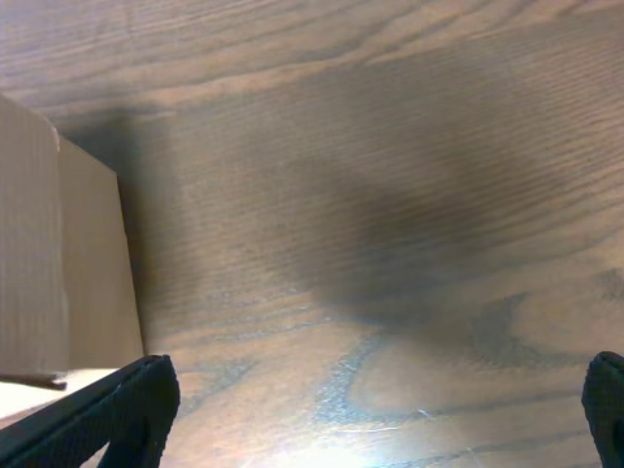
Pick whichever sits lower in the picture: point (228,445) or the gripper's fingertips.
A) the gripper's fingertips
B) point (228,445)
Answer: B
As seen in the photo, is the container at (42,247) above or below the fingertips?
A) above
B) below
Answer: A
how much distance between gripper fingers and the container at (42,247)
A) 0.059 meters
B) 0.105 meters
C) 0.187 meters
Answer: C
